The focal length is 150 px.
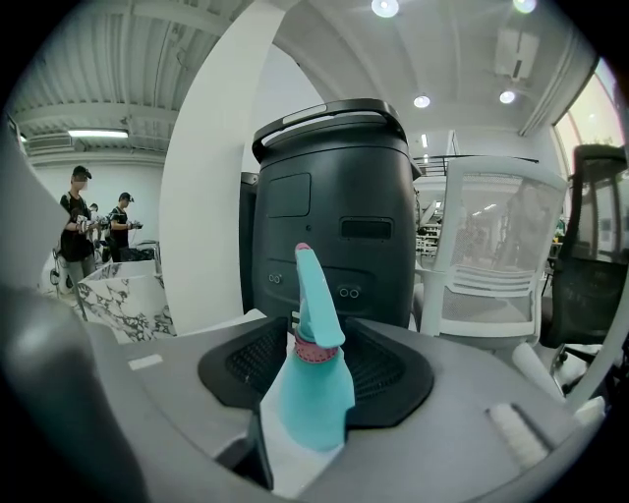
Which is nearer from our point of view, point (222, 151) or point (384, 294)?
point (384, 294)

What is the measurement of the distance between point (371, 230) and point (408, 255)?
0.118 meters

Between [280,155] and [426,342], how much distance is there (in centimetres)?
52.8

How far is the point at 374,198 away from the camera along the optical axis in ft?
1.078

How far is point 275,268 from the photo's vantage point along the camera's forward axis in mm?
449

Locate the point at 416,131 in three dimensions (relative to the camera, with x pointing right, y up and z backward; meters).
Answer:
(3.502, 4.009, -3.795)

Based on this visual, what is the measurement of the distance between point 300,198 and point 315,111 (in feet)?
0.767

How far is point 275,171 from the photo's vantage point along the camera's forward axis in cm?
43.7

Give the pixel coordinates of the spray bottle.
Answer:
(317,383)

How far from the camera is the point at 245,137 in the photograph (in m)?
0.425

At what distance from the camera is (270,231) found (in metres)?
0.453

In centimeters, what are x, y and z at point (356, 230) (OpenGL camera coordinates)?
(9.7, 3.7, -34.5)

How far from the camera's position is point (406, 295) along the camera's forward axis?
0.344 metres

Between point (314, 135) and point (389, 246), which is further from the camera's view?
point (314, 135)

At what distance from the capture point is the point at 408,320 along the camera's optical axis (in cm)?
36.7

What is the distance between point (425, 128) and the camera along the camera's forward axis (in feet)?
11.593

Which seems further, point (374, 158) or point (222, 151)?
point (222, 151)

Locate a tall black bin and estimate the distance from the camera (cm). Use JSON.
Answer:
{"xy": [329, 197], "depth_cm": 36.3}

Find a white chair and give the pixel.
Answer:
(490, 260)

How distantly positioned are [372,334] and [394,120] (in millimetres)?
444
